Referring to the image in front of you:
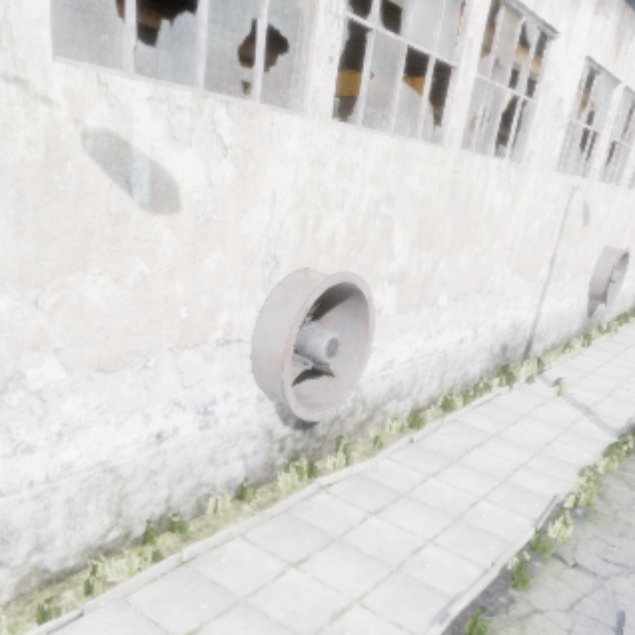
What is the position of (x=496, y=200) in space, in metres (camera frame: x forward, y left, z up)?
(14.52, -3.88, 2.38)

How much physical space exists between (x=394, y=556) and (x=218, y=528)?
252cm

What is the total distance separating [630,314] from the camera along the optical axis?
31.4m

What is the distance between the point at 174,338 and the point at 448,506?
5.38m

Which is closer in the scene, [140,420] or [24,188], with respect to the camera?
[24,188]

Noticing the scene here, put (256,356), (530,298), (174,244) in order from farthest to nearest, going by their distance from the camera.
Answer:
1. (530,298)
2. (256,356)
3. (174,244)

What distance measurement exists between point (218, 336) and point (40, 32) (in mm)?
3734

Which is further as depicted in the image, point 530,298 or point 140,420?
point 530,298

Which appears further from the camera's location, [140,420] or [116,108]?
[140,420]

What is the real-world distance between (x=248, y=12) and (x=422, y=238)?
21652 millimetres

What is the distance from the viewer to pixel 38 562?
268 inches

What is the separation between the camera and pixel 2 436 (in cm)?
621

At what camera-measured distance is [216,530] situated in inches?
338

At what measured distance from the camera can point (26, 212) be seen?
19.8 ft

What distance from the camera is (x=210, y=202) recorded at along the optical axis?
25.6ft

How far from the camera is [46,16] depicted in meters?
5.89

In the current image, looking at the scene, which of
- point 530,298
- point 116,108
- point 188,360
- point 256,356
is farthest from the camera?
point 530,298

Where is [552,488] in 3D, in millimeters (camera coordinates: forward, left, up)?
(11245, -4300, -3156)

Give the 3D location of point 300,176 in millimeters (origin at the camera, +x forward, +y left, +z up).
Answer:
(8989, 218, 1762)

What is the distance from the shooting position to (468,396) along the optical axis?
49.4ft

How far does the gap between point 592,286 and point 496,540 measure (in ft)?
53.8

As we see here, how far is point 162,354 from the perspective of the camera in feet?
25.2

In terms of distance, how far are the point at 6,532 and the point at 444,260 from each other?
31.2 feet
